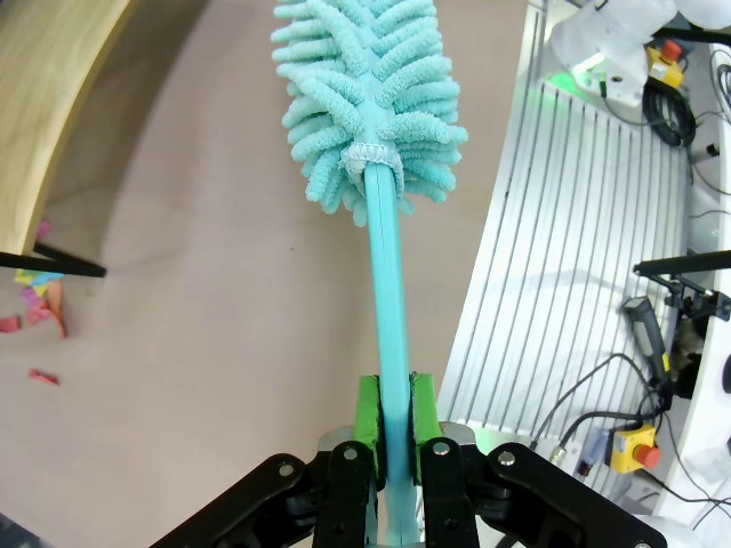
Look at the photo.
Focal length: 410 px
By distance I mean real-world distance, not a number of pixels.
The spot at (680, 361) and the spot at (548, 319) are 12.7 inches apart.
By my estimate, the spot at (65, 32) is 9.6 inches from the camera.
The camera is separated from the spot at (700, 102) by 26.8 inches.
The distance between the camera and the spot at (296, 262) comes out to 16.9 inches.
In camera coordinates, the spot at (153, 38) has a depth of 16.2 inches.
Between the spot at (548, 319) and the spot at (454, 453), the one that comes first in depth is the spot at (454, 453).
The spot at (680, 361) lies at roughly 24.7 inches from the camera.
